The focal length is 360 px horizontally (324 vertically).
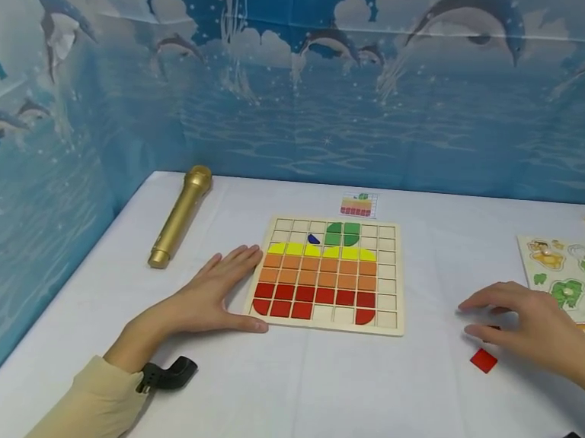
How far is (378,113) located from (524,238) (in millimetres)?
329

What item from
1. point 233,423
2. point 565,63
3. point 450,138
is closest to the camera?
point 233,423

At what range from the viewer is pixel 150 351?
421 mm

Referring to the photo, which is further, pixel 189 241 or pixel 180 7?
pixel 189 241

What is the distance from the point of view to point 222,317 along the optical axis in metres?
0.47

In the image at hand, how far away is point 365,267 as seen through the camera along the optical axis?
1.773 ft

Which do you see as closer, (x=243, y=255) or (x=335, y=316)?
(x=335, y=316)

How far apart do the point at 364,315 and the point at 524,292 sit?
0.20 m

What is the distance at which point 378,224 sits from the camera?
0.61 m

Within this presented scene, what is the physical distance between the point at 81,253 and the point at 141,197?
150 mm

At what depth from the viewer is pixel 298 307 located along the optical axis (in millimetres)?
504

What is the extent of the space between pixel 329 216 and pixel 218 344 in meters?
0.29

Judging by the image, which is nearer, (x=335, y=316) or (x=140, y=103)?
(x=335, y=316)

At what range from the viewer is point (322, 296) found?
0.51 meters

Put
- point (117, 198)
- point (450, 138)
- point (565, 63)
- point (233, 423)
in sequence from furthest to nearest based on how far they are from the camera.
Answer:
point (117, 198) → point (450, 138) → point (565, 63) → point (233, 423)

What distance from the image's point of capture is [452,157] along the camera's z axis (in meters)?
0.61

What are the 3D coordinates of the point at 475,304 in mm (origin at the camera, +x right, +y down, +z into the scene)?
(238, 124, 448)

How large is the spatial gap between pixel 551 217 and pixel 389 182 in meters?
0.29

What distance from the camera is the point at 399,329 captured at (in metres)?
0.47

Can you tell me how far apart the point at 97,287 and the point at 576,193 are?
2.677 ft

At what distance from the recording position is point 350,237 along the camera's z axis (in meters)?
0.59

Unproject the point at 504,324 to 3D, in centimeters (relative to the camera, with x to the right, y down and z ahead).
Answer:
(28.3, 15.6, 45.3)

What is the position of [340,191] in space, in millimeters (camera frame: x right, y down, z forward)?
(92, -58, 685)
